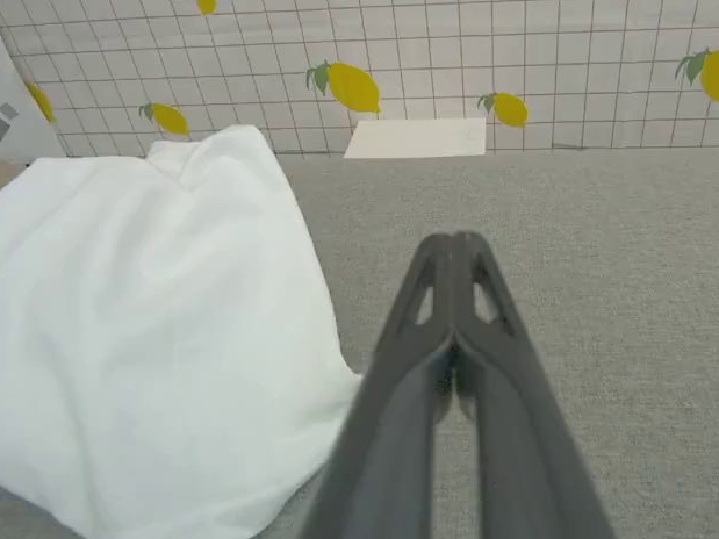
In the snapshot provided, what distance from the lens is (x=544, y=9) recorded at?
79.8 cm

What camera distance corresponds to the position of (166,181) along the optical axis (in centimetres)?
27.5

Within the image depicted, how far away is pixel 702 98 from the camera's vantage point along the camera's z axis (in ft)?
2.74

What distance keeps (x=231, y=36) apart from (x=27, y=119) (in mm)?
458

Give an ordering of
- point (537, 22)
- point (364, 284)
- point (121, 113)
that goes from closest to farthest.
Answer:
point (364, 284) → point (537, 22) → point (121, 113)

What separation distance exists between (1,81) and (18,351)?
3.412ft

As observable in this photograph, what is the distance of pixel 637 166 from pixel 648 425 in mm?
222

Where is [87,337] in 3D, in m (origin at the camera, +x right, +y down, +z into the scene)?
(-0.100, 0.024, 0.227)

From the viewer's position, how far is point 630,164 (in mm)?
394

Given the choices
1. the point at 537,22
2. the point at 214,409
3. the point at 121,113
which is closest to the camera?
the point at 214,409

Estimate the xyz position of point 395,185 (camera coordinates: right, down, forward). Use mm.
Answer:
(26, -63, 424)

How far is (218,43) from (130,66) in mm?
174

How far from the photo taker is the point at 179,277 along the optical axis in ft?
0.81

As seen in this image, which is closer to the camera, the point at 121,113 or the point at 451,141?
the point at 451,141

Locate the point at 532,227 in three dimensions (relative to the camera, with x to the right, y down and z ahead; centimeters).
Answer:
(10.9, -2.7, 35.5)

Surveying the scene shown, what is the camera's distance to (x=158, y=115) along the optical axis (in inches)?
41.67

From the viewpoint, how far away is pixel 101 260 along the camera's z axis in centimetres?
24.2

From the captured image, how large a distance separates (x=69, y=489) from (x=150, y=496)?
3.0 centimetres

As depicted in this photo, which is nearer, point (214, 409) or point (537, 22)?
point (214, 409)

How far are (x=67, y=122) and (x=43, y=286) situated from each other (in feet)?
3.30

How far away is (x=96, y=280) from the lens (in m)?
0.24

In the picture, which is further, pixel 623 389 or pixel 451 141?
pixel 451 141

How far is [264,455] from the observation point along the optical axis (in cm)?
23.5
